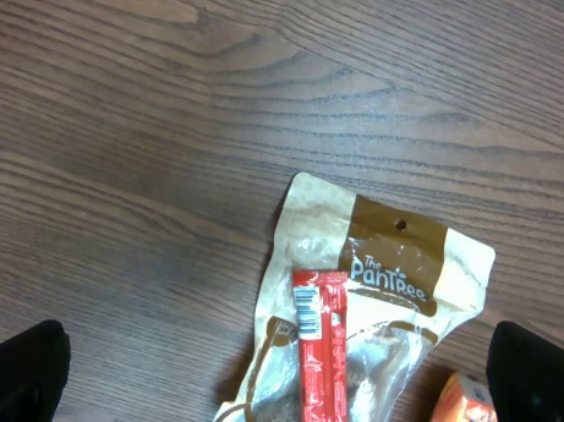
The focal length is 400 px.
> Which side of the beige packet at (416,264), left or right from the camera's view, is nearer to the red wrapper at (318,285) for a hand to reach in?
left
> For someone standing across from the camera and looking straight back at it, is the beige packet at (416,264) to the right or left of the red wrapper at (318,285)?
left
